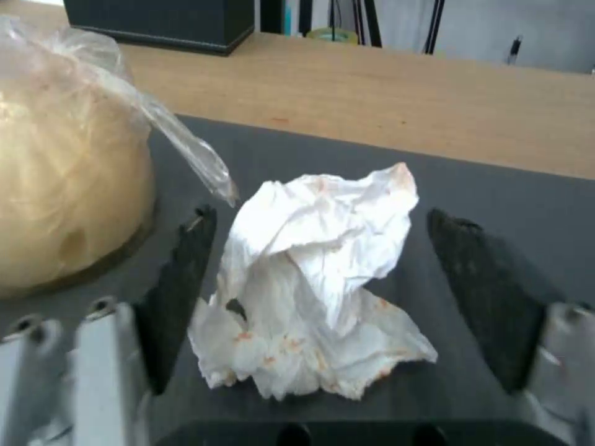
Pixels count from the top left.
Check: the crumpled white tissue seen at (317, 279) nearer than 50 millimetres to camera?
1: No
2: Yes
1
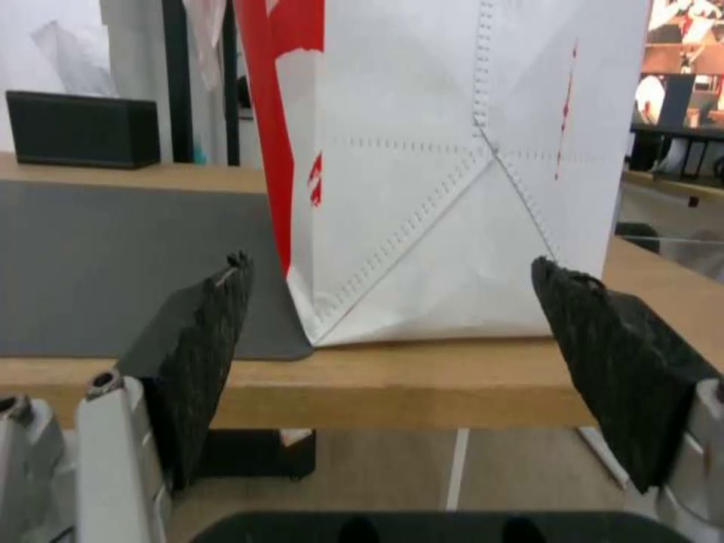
Check: the bag seen at (453, 173) nearer than 120 millimetres to camera?
1: No
2: Yes
1
